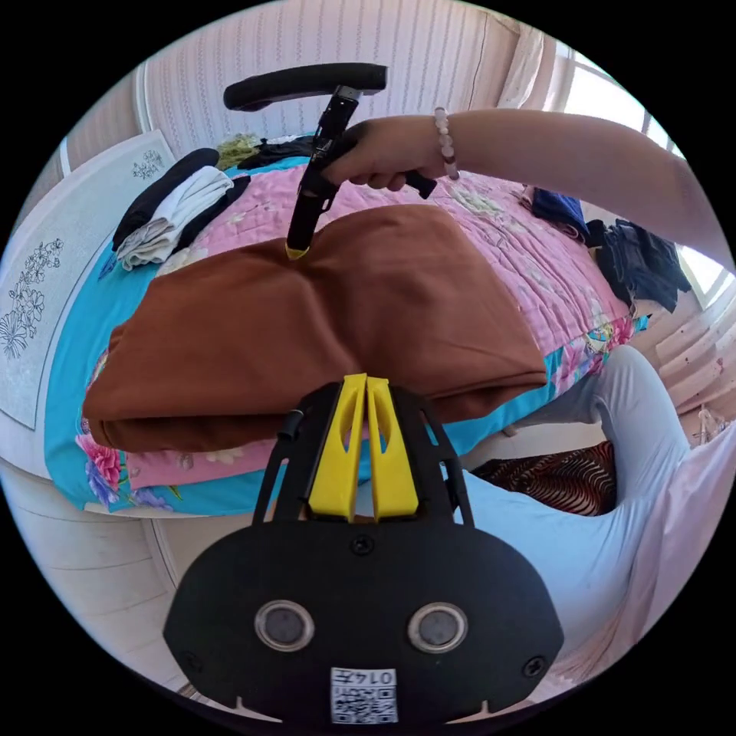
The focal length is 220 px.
(1) the depth at the spot at (554, 372), in centimetres? Format: JSON
Solution: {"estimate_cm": 29.0}
(2) Camera-to-spot at (345, 223) range, in centimetres? Format: JSON
Solution: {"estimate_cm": 24.4}
(3) Which has the larger depth value, the spot at (440, 391) or the spot at (560, 303)? Format: JSON
Solution: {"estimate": "spot at (560, 303)"}
